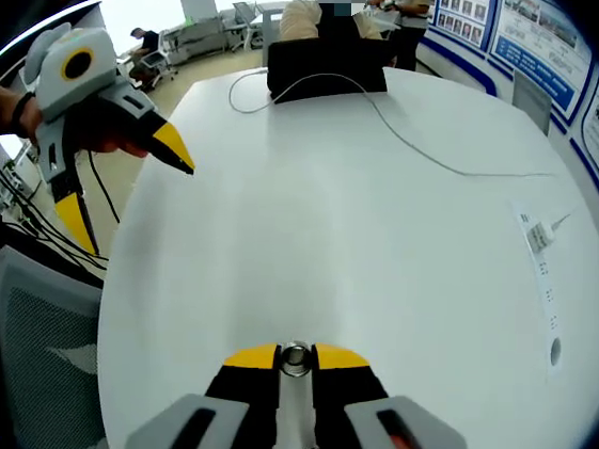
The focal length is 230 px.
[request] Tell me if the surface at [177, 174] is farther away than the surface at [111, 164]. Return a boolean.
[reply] False
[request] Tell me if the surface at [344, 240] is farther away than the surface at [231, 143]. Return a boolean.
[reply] False
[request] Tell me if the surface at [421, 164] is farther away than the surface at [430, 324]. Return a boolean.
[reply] True
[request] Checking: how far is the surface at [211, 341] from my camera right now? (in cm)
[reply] Depth: 16.4 cm.
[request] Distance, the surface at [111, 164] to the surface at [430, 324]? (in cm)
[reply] The distance is about 251.6 cm.
